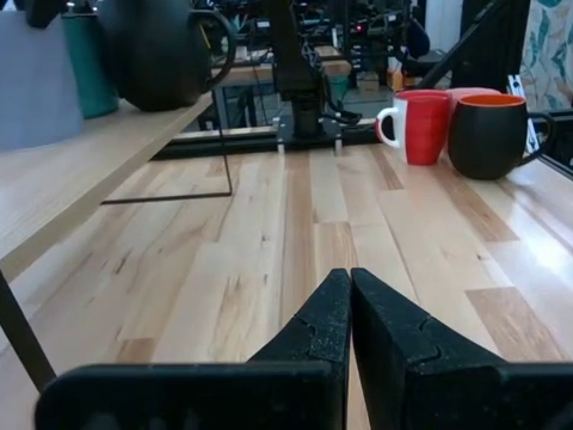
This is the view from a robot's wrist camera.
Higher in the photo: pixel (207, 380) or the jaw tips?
The jaw tips are higher in the photo.

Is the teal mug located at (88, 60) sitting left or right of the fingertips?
Left, that's it.

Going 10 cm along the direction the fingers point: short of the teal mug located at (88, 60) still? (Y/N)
Y

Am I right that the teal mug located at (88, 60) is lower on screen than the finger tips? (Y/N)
N.

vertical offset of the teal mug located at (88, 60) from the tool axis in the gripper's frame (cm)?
You need 7.2 cm up.

